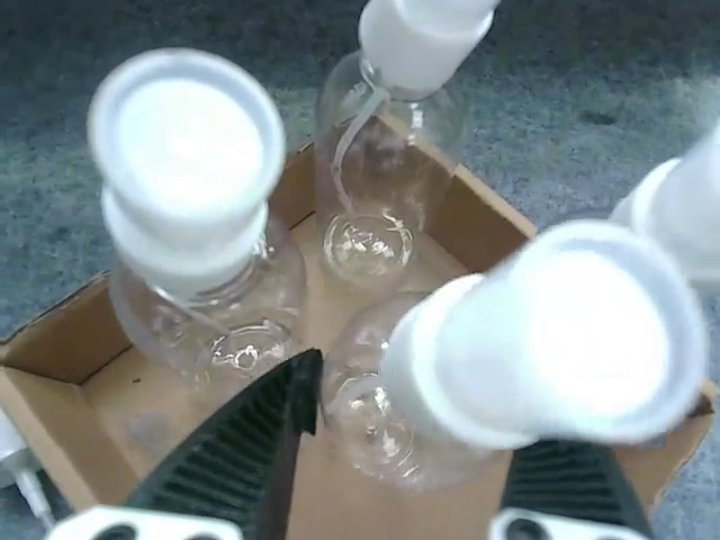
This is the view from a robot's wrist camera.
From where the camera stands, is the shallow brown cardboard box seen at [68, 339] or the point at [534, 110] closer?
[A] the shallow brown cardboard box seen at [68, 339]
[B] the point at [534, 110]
[A]
